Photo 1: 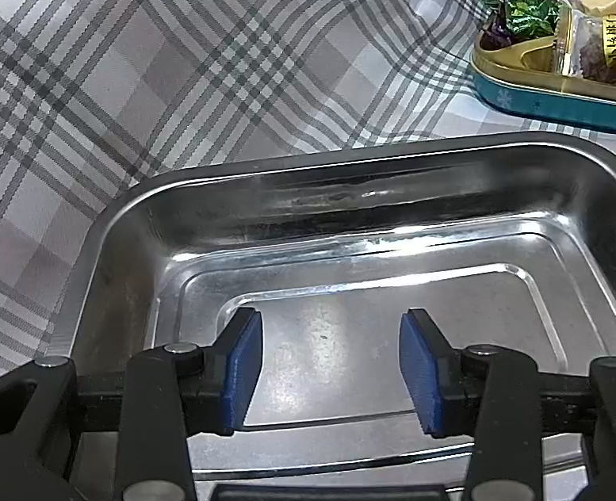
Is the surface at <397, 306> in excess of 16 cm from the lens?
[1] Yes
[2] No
[1] Yes
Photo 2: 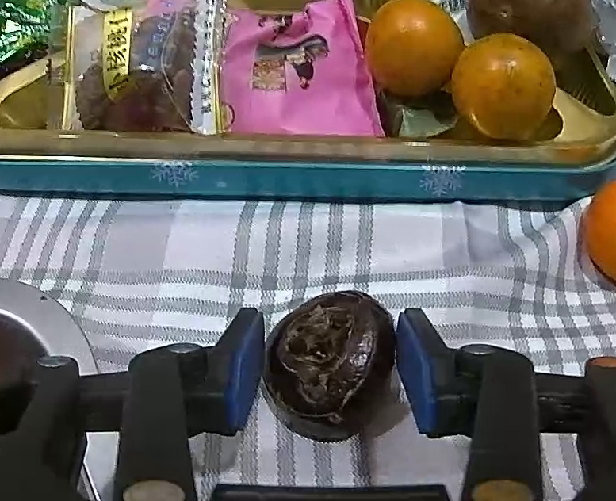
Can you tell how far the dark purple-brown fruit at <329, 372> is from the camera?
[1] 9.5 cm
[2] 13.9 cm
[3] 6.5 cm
[2] 13.9 cm
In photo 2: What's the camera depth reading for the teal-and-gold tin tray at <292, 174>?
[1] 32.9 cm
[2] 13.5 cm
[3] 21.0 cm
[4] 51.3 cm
[3] 21.0 cm
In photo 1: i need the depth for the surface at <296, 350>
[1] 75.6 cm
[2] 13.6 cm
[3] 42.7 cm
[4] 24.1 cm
[4] 24.1 cm
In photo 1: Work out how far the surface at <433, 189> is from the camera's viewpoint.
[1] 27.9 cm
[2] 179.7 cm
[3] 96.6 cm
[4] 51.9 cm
[1] 27.9 cm
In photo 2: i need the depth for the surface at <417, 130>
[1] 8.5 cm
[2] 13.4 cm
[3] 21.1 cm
[3] 21.1 cm
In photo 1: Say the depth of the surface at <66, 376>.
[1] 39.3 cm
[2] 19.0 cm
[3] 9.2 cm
[3] 9.2 cm
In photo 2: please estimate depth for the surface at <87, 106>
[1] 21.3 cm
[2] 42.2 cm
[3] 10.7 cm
[1] 21.3 cm
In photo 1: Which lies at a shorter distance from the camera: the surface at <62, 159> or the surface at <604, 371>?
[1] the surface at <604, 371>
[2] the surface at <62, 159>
[1] the surface at <604, 371>
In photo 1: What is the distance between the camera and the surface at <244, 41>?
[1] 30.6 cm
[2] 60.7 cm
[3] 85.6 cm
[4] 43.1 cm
[1] 30.6 cm
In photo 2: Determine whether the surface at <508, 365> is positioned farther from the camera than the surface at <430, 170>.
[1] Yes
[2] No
[2] No
